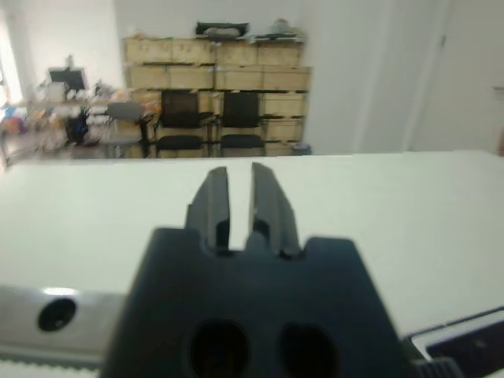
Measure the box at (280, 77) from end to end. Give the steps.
True span ≈ 48.0 cm
Opposite edges: (264, 77), (309, 77)
Apparent span = 309 - 264 = 45 px
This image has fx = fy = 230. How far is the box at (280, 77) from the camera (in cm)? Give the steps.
Depth = focal length · true span / apparent span = 230 · 48.0 / 45 = 245.3 cm
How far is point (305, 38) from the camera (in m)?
2.320
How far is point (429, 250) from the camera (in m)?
0.296
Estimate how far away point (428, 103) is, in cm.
204.3
